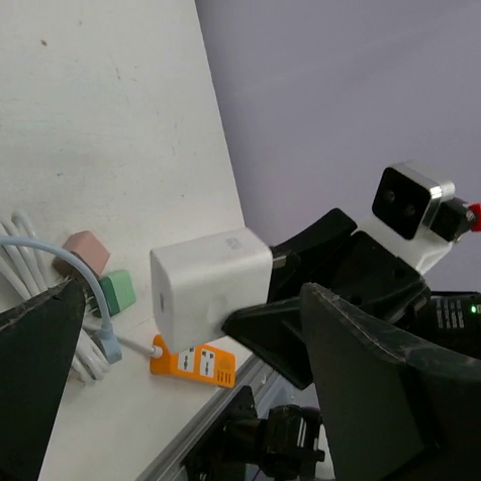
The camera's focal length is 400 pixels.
Width across the white charger block at [210, 277], please. Use a full sentence.
Answer:
The white charger block at [210, 277] is approximately 6.1 centimetres in width.
